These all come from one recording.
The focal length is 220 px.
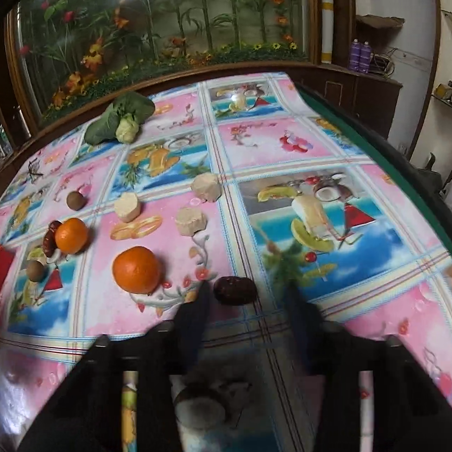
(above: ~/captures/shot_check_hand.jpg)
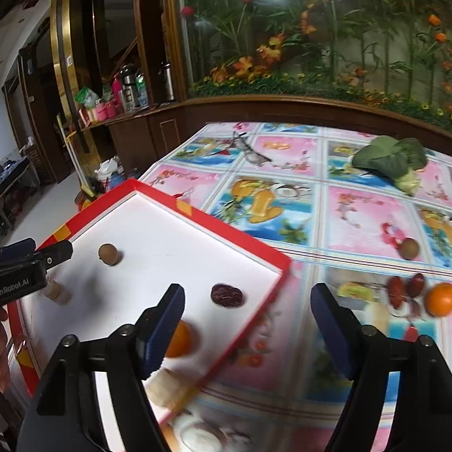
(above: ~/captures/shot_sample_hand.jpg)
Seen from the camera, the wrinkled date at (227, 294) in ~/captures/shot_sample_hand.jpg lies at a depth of 16 centimeters.
